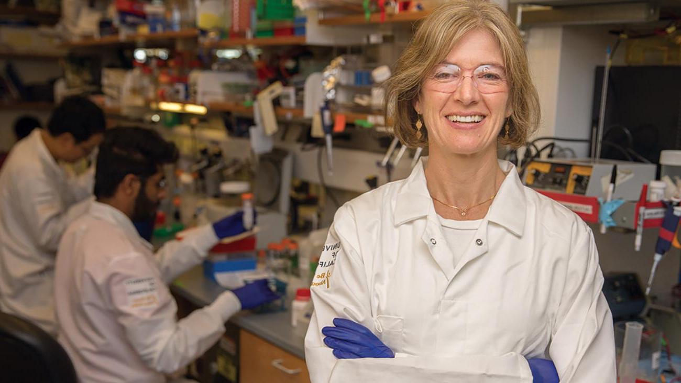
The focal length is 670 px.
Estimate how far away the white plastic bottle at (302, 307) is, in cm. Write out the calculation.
Endpoints: (297, 288), (297, 326)
Actual span ≈ 13.0 cm
Span in pixels = 326 − 288 = 38 px
Distance from the camera = focal length × actual span ÷ span in pixels = 670 × 13.0 ÷ 38 = 229.2 cm
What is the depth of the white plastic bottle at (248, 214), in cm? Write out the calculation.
Endpoints: (247, 192), (249, 230)
Actual span ≈ 16.0 cm
Span in pixels = √((249 − 247)² + (230 − 192)²) = 38 px
Distance from the camera = focal length × actual span ÷ span in pixels = 670 × 16.0 ÷ 38 = 282.1 cm
